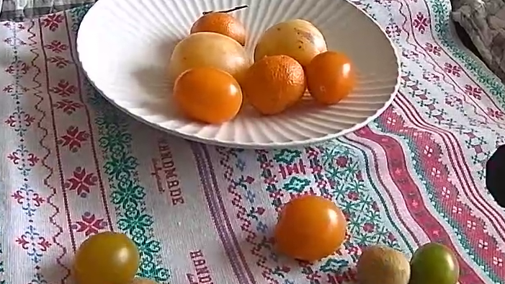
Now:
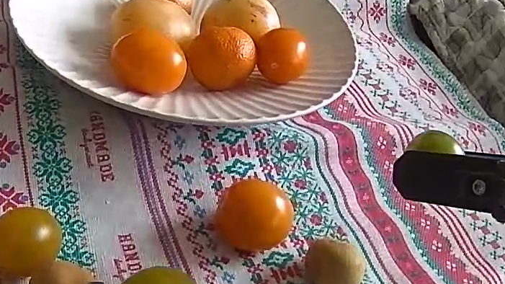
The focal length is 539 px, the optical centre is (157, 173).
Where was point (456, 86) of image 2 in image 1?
[500, 89]
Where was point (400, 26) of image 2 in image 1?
[444, 34]
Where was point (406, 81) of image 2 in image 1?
[452, 88]
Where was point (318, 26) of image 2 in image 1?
[364, 44]
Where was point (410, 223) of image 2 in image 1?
[457, 225]
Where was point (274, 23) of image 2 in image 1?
[321, 47]
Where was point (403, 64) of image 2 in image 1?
[449, 72]
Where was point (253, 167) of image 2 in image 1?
[308, 183]
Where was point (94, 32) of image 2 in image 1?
[156, 70]
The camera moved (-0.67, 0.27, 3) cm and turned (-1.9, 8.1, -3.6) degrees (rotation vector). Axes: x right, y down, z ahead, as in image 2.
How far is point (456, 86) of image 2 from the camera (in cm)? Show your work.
Match in image 1: (500, 89)
Lens distortion: too large to triangulate
Depth ≈ 37.4 cm
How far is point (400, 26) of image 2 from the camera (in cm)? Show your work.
Match in image 1: (444, 34)
Lens distortion: too large to triangulate
Depth ≈ 42.0 cm
